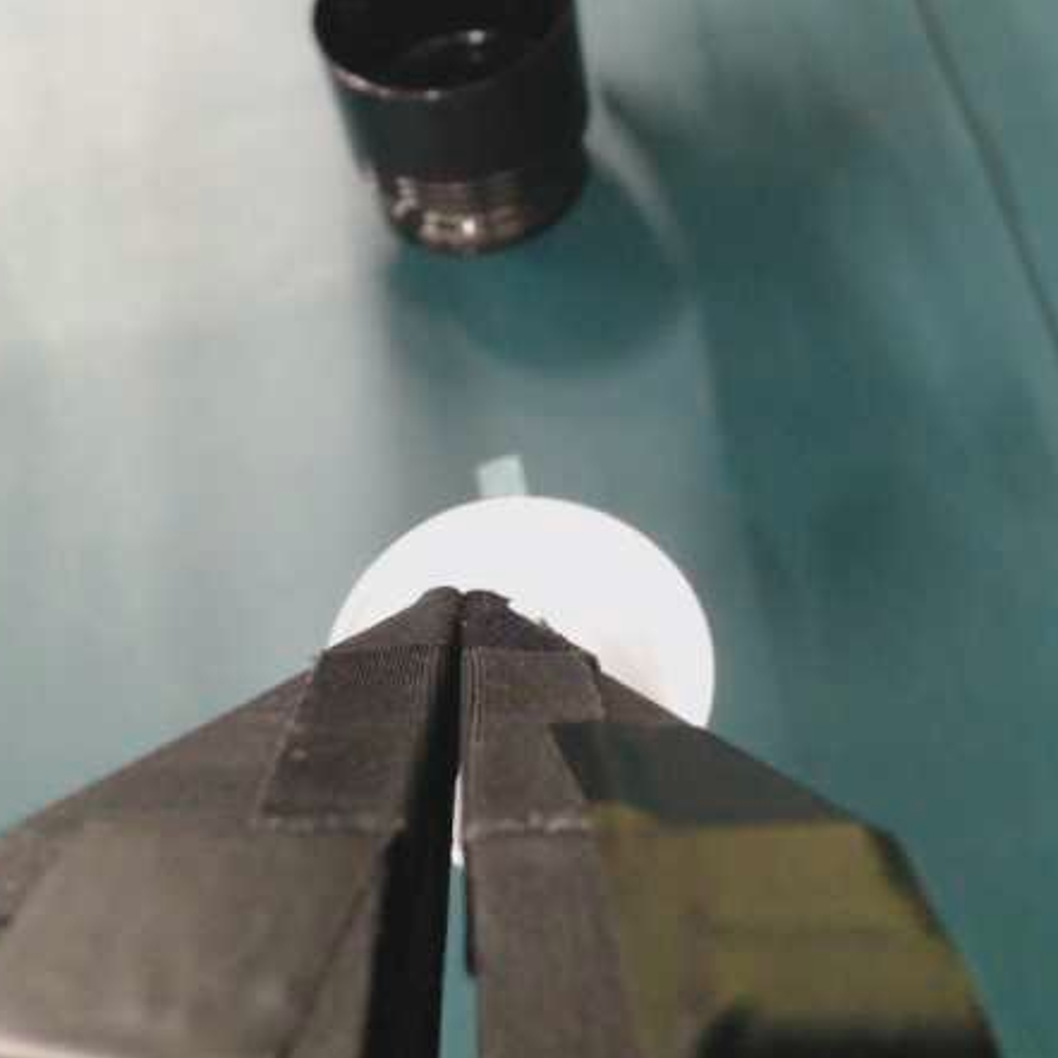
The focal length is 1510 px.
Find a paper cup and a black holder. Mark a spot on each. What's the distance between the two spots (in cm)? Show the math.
Paper cup: pixel (637, 630), depth ≈ 31.4 cm
Black holder: pixel (453, 104), depth ≈ 38.5 cm
Offset in the image plane ≈ 14.3 cm
Depth offset = 38.5 − 31.4 = 7.1 cm
Straight-line distance = √(offset in the image plane² + depth offset²) = √(14.3² + 7.1²) = 16.0 cm
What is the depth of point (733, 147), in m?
0.449
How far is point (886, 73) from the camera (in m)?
0.455
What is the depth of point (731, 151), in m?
0.449
